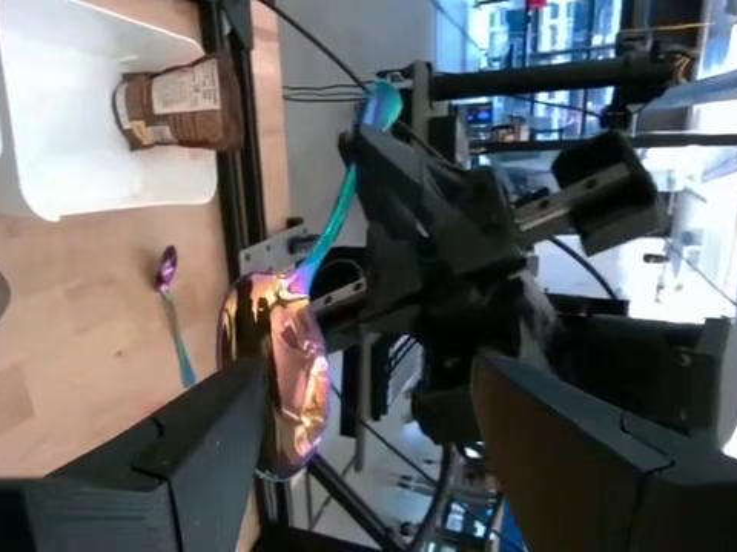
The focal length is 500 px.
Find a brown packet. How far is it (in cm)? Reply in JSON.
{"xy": [175, 105], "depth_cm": 41.7}
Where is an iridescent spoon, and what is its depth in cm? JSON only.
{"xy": [168, 259], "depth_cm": 49.2}
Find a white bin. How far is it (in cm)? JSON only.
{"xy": [34, 54], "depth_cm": 37.0}
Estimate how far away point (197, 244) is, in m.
0.57
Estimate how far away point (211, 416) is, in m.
0.07
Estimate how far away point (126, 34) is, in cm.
38.2
